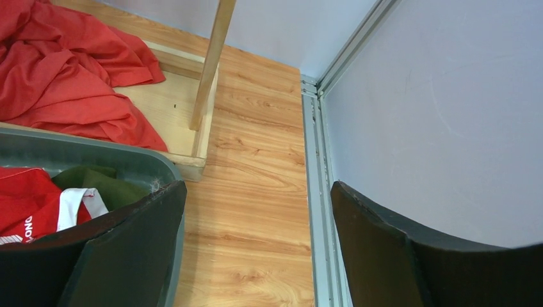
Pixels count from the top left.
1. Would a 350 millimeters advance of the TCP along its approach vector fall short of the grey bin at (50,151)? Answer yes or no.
No
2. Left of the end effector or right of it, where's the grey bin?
Relative to the gripper, the grey bin is on the left.
